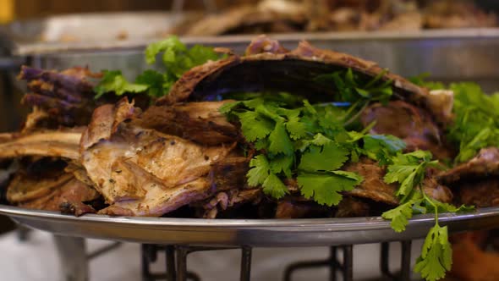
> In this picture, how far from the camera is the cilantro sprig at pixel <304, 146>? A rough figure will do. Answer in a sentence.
The depth of the cilantro sprig at pixel <304, 146> is 54 cm.
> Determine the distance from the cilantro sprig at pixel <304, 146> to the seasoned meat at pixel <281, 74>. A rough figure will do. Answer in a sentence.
Measured in 3D, the distance from the cilantro sprig at pixel <304, 146> to the seasoned meat at pixel <281, 74> is 8 cm.
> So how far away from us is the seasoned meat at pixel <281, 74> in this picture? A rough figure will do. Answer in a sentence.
Along the camera's viewing axis, the seasoned meat at pixel <281, 74> is 59 cm out.
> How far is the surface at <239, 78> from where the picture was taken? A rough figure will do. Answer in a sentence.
The photo places the surface at <239, 78> at a depth of 59 cm.
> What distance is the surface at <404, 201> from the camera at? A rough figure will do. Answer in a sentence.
The surface at <404, 201> lies at roughly 53 cm from the camera.
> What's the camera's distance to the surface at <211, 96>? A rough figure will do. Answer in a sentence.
The surface at <211, 96> lies at roughly 60 cm from the camera.
